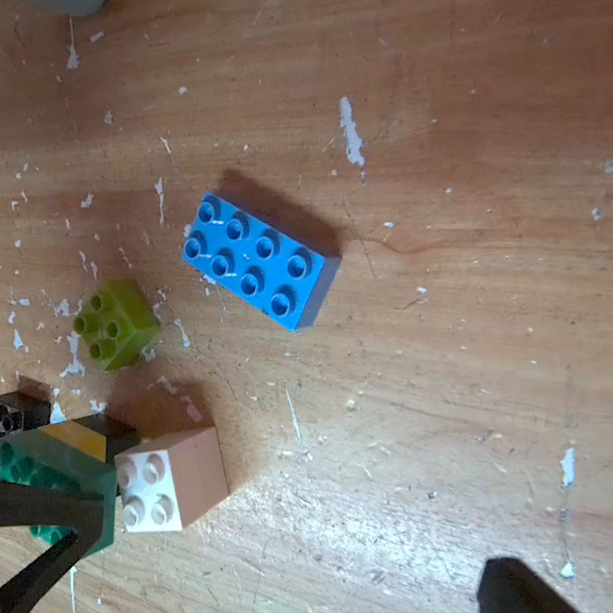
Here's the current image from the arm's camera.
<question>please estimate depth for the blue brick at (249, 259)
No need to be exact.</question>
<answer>About 9 in.</answer>
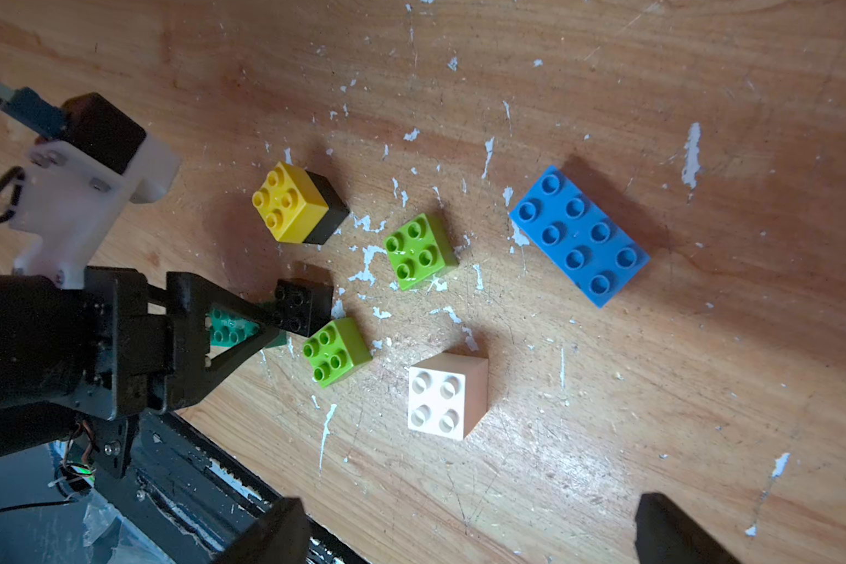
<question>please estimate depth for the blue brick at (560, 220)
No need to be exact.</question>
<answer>About 7 in.</answer>
